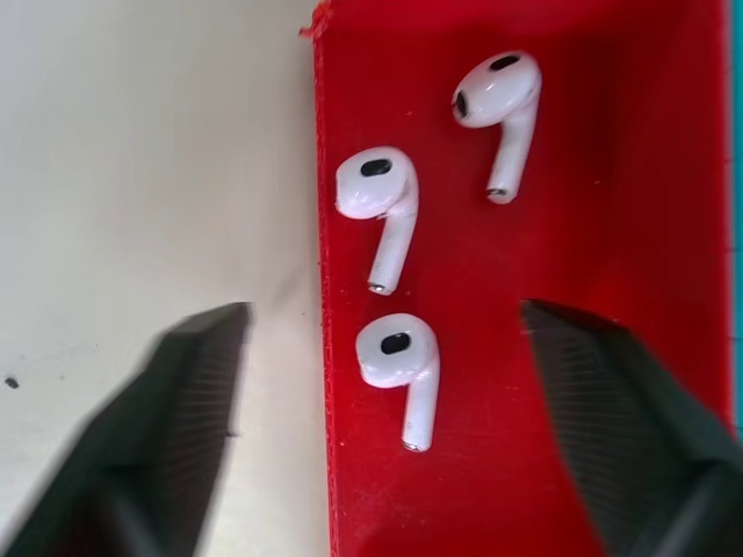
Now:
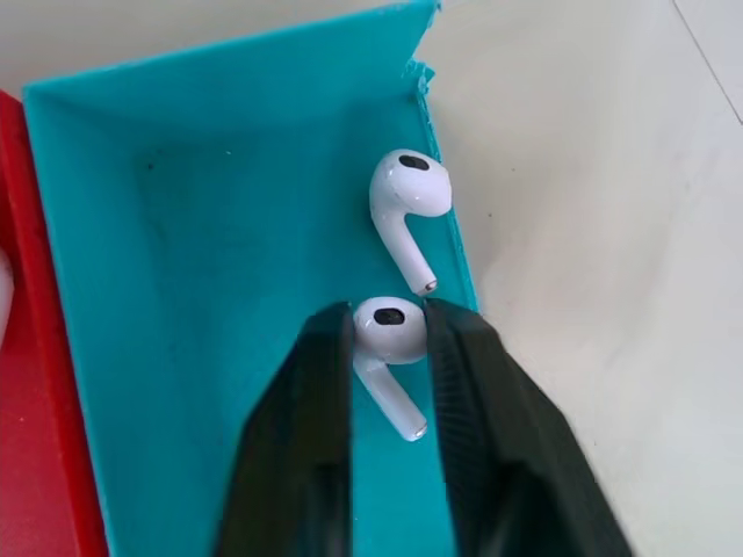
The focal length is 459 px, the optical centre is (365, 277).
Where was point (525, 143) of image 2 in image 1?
out of view
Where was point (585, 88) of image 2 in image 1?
out of view
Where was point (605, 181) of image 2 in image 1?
out of view
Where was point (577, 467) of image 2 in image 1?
on the gripper
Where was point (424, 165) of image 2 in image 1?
moved
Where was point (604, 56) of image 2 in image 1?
out of view
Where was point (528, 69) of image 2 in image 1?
out of view
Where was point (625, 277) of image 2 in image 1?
out of view
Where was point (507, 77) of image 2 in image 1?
out of view
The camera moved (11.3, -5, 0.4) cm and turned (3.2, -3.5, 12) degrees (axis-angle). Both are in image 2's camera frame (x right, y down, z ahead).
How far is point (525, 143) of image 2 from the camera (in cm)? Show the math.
In image 1: out of view, so can't triangulate
Depth by eye ≈ 13.0 cm
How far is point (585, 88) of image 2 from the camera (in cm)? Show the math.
In image 1: out of view, so can't triangulate
Depth by eye ≈ 13.2 cm
